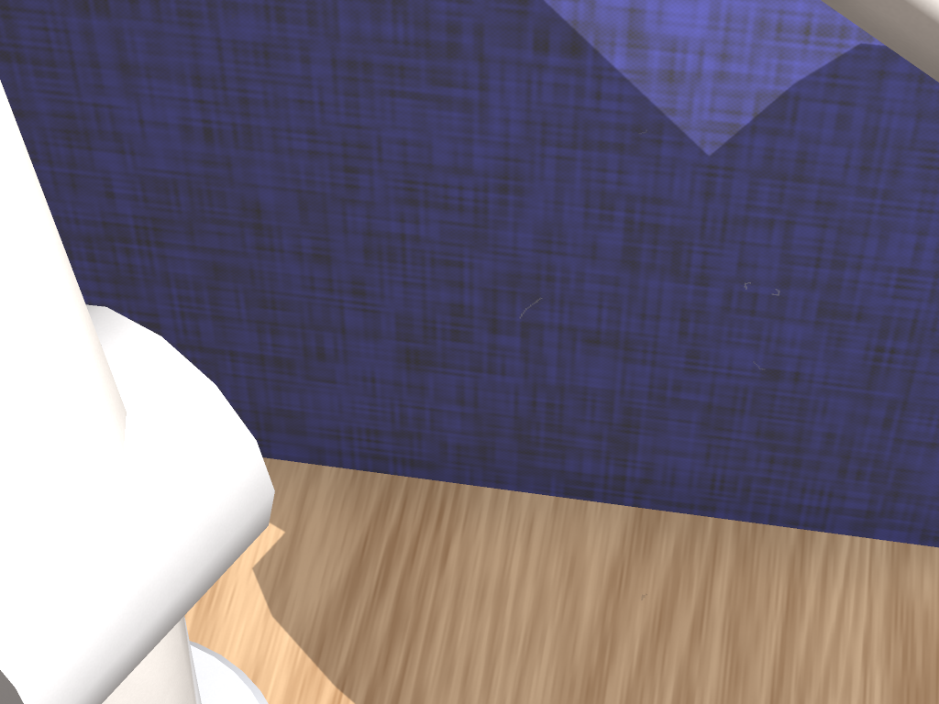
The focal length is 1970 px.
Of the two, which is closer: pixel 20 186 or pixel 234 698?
pixel 20 186

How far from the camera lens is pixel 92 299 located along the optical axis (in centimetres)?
84.2

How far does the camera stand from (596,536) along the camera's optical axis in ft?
2.868

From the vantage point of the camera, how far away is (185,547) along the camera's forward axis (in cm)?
62.2

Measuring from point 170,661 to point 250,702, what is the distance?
110 millimetres

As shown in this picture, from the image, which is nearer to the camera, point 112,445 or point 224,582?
point 112,445

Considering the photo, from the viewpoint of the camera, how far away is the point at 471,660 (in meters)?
0.831

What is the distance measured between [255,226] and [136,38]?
0.324 feet

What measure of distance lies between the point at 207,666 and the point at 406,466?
0.485ft

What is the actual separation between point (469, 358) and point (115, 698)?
23.9 centimetres

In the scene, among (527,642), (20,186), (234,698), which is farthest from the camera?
(527,642)

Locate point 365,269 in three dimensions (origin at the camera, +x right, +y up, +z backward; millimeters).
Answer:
(-42, 34, -799)

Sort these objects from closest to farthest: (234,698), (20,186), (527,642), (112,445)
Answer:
(20,186) < (112,445) < (234,698) < (527,642)

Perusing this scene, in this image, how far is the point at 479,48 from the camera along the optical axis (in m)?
0.704

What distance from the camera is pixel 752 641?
837 mm

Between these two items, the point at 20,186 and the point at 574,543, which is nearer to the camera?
the point at 20,186

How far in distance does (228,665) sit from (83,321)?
0.815ft

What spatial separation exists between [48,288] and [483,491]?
1.203 ft

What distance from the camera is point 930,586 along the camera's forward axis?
2.808ft

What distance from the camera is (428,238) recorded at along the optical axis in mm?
780

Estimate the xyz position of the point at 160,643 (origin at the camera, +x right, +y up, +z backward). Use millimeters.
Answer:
(-103, -98, -660)

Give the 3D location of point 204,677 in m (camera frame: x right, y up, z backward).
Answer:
(-0.105, -0.130, -0.785)

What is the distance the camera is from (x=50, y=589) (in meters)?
0.586
